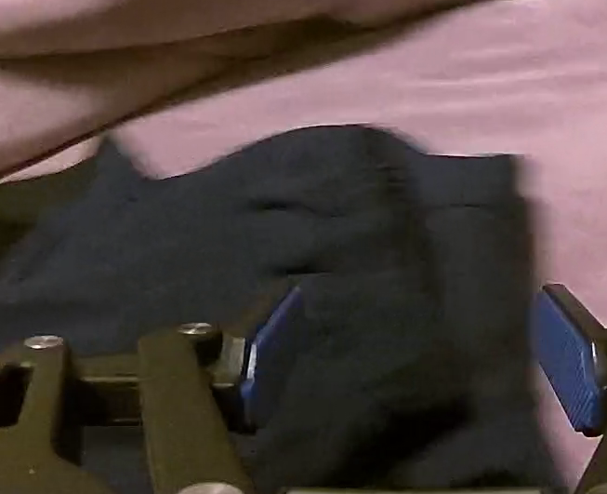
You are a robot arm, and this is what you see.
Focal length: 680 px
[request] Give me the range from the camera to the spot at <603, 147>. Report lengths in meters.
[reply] 0.336
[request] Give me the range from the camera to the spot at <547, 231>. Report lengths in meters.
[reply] 0.308
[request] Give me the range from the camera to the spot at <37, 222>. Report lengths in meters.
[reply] 0.411
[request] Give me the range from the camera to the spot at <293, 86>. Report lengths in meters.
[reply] 0.510
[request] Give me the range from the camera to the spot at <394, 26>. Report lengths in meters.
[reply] 0.532
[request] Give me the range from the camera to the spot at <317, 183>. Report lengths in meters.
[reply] 0.318
